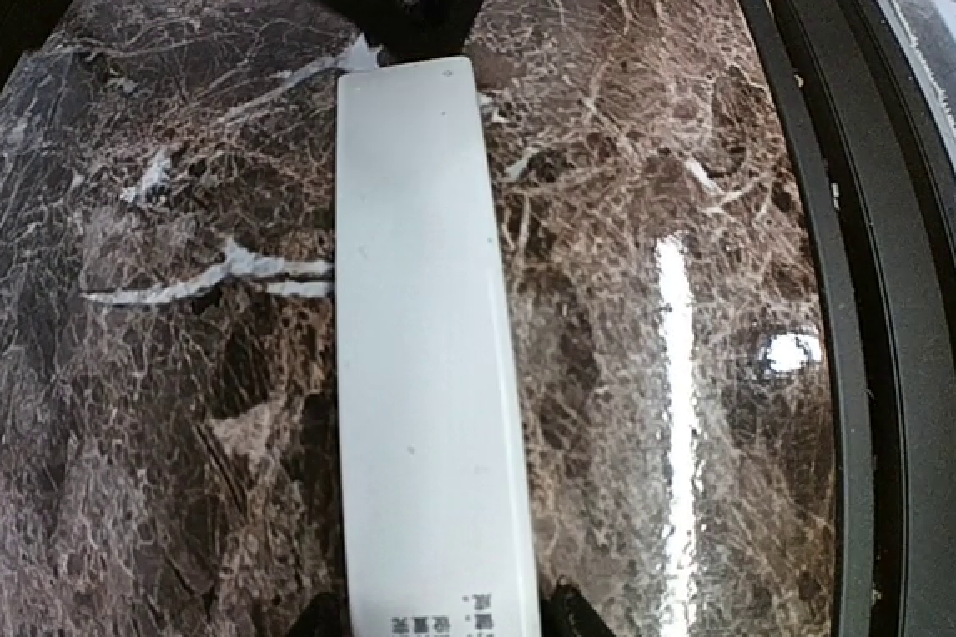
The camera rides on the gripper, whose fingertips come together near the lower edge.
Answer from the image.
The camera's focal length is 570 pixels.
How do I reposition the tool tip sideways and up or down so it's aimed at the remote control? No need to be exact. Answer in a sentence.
0 cm to the left and 4 cm up should do it.
